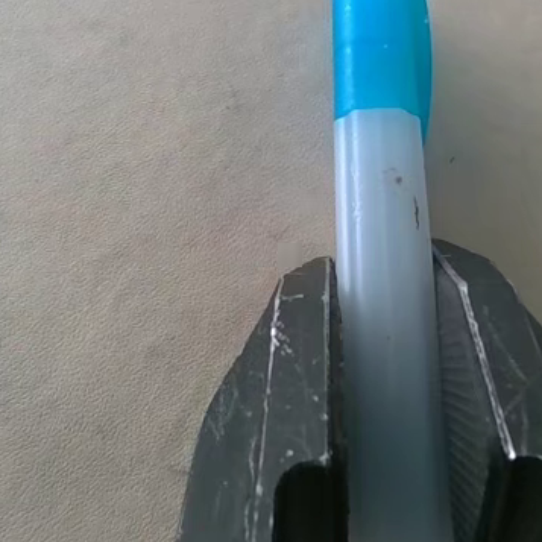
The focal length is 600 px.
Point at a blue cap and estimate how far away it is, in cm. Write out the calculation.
Position in the image: (381, 34)
Opposite edges: (332, 23), (426, 21)
Apparent span = √((426 − 332)² + (23 − 21)²) = 94 px
Physical span ≈ 1.7 cm
Distance = focal length × physical span / apparent span = 600 × 1.7 / 94 = 10.9 cm
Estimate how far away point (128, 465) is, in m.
0.089
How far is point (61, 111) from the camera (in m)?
0.120
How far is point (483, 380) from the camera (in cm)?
6.4
